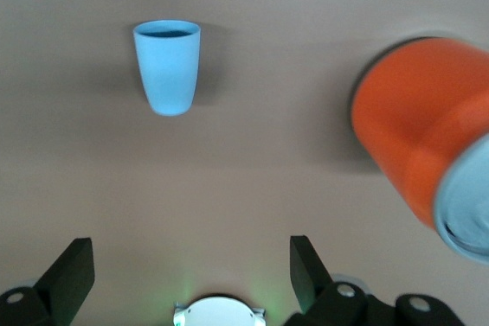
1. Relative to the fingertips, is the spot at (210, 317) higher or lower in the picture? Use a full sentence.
The spot at (210, 317) is lower in the picture.
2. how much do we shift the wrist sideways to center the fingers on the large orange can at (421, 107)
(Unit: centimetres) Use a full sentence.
Centering the tool tip on the large orange can calls for a sideways translation of 21.6 centimetres to the right.
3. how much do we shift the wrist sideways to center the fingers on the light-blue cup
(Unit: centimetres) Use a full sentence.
Centering the tool tip on the light-blue cup calls for a sideways translation of 4.0 centimetres to the left.
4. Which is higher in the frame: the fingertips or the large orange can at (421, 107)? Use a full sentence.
In the frame, the large orange can at (421, 107) appears higher than the fingertips.
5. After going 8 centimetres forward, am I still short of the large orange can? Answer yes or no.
yes
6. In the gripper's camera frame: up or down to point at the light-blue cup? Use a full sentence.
To aim directly at the light-blue cup, the end effector must shift, in its own camera frame, up.
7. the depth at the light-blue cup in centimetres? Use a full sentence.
The light-blue cup is at a depth of 37.3 centimetres.
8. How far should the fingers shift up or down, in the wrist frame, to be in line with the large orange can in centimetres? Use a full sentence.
Seen from the wrist camera, the large orange can sits off the gripper axis vertically, at 5.2 centimetres up.
